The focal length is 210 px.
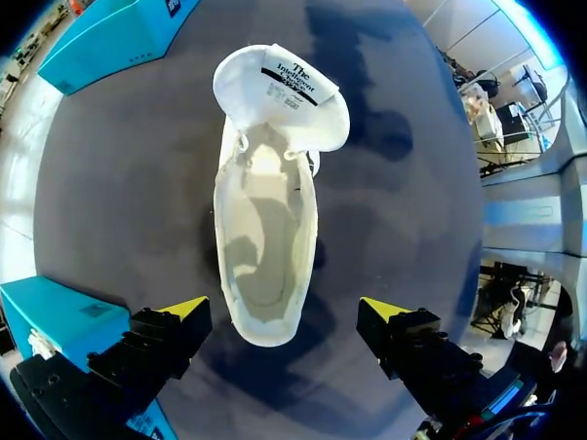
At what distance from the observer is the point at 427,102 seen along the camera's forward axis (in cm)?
28.6

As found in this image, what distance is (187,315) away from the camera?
0.245ft

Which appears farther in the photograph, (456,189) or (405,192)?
(456,189)

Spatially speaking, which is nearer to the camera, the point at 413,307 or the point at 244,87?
the point at 244,87

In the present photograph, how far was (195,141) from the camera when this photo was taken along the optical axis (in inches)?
8.85

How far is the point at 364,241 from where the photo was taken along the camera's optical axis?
0.253m

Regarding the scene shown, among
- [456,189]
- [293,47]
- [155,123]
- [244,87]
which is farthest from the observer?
[456,189]

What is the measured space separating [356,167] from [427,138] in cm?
16.7

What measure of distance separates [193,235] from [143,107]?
0.704ft

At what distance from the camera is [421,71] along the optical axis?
0.959ft

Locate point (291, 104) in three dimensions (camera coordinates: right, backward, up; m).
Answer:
(-0.001, -0.110, 0.069)

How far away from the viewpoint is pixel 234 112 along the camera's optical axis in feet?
0.363

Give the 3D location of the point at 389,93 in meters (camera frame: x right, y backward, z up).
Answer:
(0.163, -0.271, 0.212)

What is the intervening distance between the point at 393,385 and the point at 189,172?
48.8cm

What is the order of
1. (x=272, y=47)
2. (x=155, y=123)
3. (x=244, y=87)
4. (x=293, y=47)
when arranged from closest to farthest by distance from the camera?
(x=272, y=47) < (x=244, y=87) < (x=155, y=123) < (x=293, y=47)

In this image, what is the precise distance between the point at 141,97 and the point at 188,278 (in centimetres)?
28.4

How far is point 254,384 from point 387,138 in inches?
16.07

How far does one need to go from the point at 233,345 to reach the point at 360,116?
359mm

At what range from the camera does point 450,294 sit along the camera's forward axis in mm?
280

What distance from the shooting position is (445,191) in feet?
0.921

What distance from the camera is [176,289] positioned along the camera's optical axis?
0.215 m

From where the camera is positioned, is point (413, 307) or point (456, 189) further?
point (456, 189)

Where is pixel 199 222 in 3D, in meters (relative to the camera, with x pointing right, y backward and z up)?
(-0.110, -0.223, -0.003)
